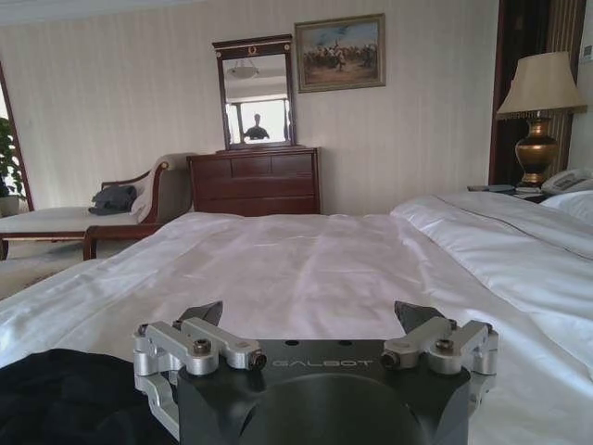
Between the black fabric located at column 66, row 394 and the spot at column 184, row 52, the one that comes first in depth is the black fabric located at column 66, row 394.
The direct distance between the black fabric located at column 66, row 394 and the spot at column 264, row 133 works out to 3.3 m.
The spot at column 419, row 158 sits 3.4 m from the camera.
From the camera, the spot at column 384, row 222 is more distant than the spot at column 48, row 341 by 0.8 m.
